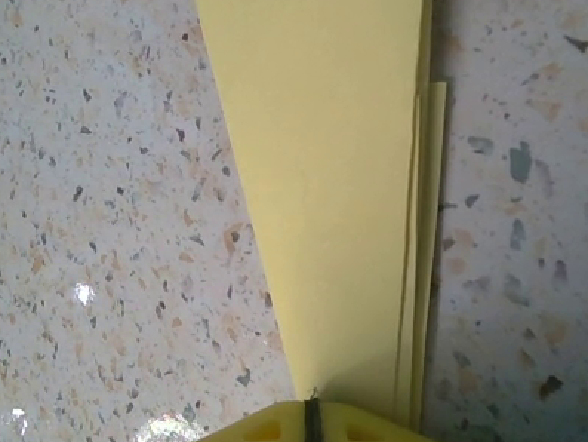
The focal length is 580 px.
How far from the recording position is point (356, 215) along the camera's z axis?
84 millimetres

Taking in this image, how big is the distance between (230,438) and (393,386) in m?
0.025

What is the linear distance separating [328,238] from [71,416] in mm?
89

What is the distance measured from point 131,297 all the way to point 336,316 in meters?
0.054

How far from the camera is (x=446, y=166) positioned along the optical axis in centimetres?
8.1

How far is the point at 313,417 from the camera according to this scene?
0.273 feet

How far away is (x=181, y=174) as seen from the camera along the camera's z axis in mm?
112

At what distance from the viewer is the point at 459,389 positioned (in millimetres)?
82

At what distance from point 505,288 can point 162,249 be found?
0.222 ft

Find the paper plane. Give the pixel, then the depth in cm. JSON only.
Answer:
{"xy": [322, 113], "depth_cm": 8.6}

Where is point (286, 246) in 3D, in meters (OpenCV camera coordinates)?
(-0.001, 0.004, 0.092)

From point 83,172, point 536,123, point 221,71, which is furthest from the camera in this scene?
point 83,172

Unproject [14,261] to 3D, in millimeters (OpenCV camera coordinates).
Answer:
(-72, 10, 150)

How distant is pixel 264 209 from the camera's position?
9.4 cm

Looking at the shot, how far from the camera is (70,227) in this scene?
0.442ft

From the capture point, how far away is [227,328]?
0.353ft

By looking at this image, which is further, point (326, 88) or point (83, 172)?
point (83, 172)

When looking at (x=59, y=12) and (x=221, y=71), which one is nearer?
(x=221, y=71)
